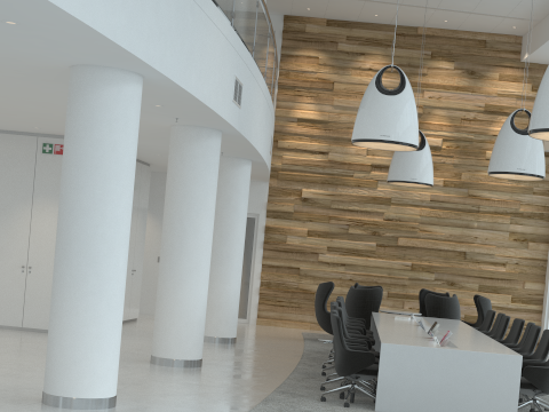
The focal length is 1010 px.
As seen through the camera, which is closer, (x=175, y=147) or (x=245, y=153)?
(x=175, y=147)

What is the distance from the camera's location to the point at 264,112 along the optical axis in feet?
53.3

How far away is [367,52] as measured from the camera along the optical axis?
22.1 m

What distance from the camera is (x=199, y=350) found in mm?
13284

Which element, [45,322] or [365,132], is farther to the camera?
[45,322]

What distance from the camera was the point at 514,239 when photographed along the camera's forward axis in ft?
70.6

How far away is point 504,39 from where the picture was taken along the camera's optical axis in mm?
21727

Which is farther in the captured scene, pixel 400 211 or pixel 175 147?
pixel 400 211

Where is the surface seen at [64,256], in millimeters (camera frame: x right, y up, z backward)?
(-1891, -471, -9409)

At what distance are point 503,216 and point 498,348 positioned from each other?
10713mm

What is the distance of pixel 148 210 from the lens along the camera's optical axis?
73.7ft

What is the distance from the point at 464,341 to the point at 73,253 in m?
4.87

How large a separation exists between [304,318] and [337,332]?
36.8 ft

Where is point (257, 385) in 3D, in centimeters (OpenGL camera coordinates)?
(-20, -212, -1198)

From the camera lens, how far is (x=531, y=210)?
21492 mm

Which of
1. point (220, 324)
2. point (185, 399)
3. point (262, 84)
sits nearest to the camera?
point (185, 399)

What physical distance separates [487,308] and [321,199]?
5018mm

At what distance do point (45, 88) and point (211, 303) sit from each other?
21.2ft

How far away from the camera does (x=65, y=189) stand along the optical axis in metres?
9.48

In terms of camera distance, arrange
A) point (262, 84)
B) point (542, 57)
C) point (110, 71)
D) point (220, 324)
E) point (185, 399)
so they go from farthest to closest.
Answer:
point (542, 57) > point (220, 324) > point (262, 84) > point (185, 399) > point (110, 71)

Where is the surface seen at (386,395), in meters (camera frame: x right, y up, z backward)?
(1.17, -1.99, -10.49)

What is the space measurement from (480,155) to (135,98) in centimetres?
1335

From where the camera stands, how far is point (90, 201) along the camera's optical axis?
9365 mm
